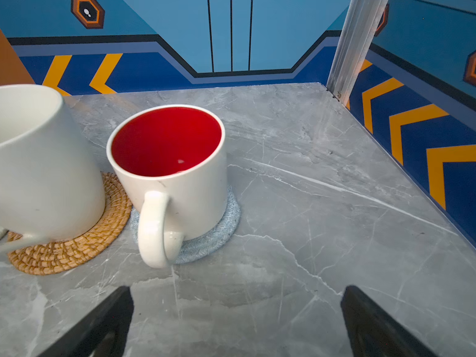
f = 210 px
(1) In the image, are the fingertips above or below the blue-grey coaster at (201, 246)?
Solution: below
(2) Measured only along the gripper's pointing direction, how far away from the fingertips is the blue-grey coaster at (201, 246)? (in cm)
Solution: about 7.7 cm
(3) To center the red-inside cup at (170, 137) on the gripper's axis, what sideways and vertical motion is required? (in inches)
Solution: left by 2.5 in / up by 1.3 in
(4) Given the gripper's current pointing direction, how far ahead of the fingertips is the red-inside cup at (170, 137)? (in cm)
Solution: about 12.8 cm
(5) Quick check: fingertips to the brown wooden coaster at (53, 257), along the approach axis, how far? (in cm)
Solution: about 6.9 cm
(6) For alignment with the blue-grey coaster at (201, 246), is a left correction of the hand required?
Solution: yes
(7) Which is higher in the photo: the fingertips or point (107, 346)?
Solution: the fingertips
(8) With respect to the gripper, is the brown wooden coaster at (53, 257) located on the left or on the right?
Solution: left
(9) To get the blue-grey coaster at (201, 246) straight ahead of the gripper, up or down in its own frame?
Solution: down
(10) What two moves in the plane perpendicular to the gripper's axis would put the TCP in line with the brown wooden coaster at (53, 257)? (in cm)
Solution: left by 15.7 cm / down by 4.9 cm
